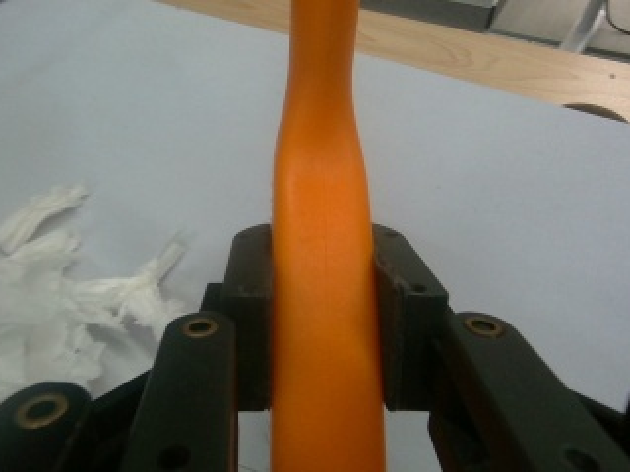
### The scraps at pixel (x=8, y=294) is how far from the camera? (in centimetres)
Roughly 15.7 centimetres from the viewpoint.

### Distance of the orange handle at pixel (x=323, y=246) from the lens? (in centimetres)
Roughly 9.1 centimetres.

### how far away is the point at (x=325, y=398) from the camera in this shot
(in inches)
About 3.1 inches.

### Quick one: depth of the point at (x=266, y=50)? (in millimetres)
The point at (x=266, y=50) sits about 332 millimetres away.

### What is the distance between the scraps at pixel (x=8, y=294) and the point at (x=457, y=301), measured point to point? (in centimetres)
Looks like 18.8 centimetres.

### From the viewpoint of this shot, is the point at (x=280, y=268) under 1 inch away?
no

